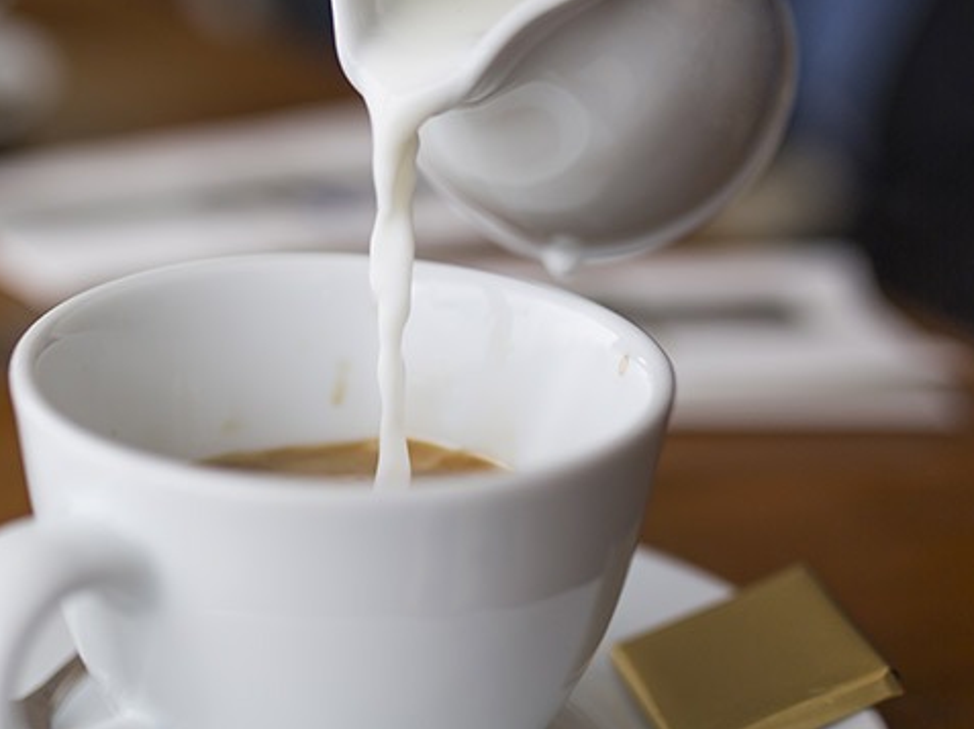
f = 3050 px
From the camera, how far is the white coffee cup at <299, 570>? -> It's 37.9 centimetres away.
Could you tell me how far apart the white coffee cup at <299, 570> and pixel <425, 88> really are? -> Straight line: 7.4 centimetres.
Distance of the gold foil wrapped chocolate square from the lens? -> Its depth is about 42.4 centimetres.
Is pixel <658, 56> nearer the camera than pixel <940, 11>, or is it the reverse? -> Pixel <658, 56> is closer to the camera.
